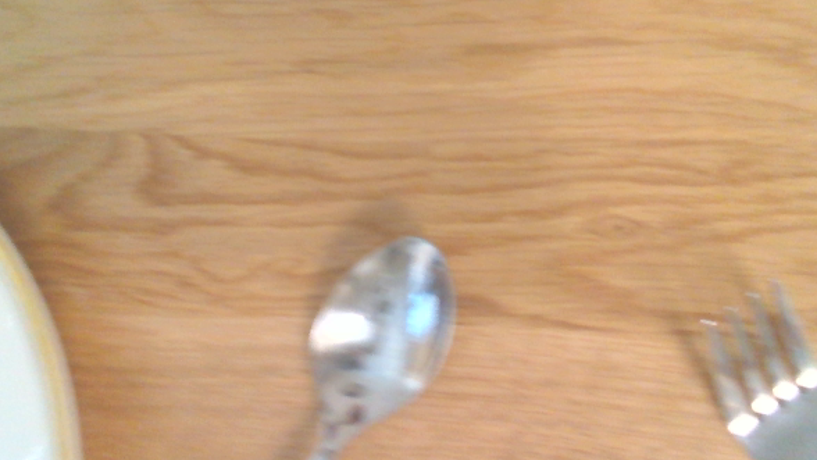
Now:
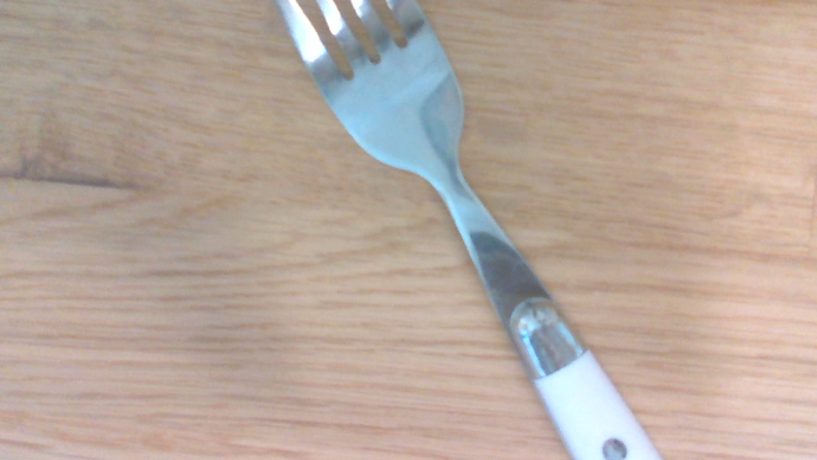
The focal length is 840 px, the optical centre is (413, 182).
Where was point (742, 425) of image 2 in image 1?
out of view
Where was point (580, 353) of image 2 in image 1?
out of view
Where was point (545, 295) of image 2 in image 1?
out of view
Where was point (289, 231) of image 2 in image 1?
out of view
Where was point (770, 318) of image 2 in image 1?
out of view
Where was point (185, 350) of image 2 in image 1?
out of view
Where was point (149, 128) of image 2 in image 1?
out of view
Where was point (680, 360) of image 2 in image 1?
out of view
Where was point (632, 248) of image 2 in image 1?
out of view
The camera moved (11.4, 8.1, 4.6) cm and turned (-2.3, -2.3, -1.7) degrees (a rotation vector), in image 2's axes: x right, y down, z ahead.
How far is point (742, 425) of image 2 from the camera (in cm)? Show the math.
Match in image 1: out of view, so can't triangulate
Estimated depth ≈ 18.1 cm
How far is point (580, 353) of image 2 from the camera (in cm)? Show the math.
Match in image 1: out of view, so can't triangulate
Estimated depth ≈ 17.7 cm
